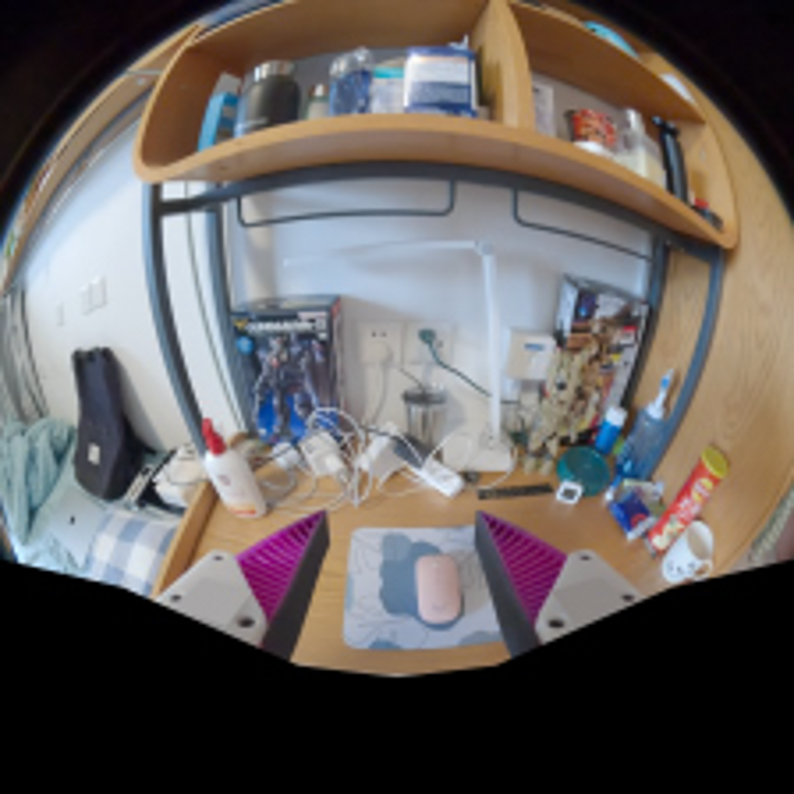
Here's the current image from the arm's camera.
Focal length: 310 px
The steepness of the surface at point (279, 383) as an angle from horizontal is 89°.
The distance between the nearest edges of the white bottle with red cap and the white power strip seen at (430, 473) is 10.6 in.
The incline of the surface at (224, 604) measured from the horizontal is 31°.
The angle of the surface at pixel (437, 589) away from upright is 78°.
